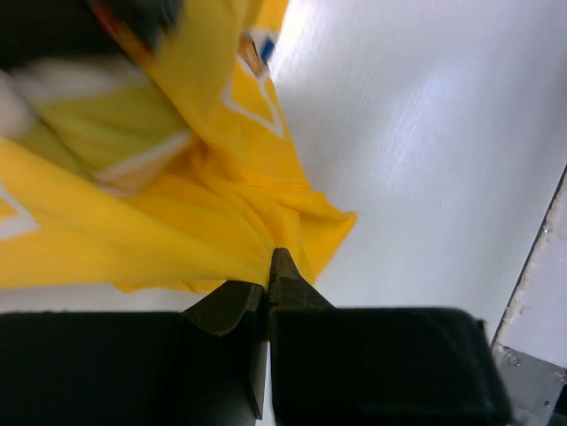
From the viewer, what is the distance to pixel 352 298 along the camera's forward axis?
0.33 m

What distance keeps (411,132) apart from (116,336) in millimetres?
327

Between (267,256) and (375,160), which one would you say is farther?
(375,160)

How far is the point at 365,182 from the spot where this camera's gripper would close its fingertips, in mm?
191

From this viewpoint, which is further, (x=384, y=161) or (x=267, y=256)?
(x=384, y=161)

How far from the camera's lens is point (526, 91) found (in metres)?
0.33

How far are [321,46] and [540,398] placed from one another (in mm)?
408

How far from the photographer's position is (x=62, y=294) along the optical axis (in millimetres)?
282

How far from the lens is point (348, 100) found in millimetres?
306

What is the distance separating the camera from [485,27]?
12.57 inches

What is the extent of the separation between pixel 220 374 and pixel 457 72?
0.35 meters

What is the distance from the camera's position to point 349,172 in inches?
12.33

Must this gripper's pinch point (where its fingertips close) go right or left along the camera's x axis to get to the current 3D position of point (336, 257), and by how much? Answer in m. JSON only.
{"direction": "right", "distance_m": 0.052}

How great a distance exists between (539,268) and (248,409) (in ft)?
1.23

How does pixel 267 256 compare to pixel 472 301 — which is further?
pixel 472 301

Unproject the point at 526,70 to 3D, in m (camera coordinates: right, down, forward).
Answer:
(0.232, -0.142, 0.330)

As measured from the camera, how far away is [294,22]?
0.957ft

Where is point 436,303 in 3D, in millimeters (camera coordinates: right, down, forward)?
(148, 84, 340)

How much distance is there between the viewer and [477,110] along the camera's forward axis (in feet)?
1.07

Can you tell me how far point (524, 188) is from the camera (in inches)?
13.46

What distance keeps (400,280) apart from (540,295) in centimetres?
15.2

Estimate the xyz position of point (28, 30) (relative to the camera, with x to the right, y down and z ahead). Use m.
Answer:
(-0.097, -0.071, 0.130)

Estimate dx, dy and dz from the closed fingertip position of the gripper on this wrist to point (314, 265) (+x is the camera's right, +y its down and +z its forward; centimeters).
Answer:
(3.0, 2.3, 13.8)

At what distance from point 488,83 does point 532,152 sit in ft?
0.27

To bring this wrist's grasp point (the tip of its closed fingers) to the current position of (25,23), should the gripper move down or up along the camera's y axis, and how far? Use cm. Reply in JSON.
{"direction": "up", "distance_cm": 8.8}
